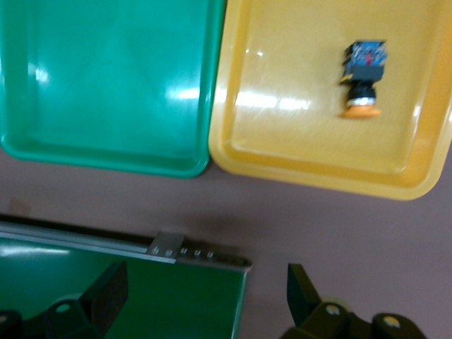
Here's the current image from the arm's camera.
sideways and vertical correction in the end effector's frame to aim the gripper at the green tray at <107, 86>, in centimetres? To center the green tray at <107, 86> on the tool axis, the gripper moves 13.3 centimetres to the left and 14.1 centimetres up.
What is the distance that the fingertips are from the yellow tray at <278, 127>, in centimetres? It's 21.3 centimetres.
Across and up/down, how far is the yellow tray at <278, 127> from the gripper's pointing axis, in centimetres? Shift 7.4 centimetres to the right and 9.2 centimetres up.
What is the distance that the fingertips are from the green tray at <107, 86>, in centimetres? It's 26.7 centimetres.
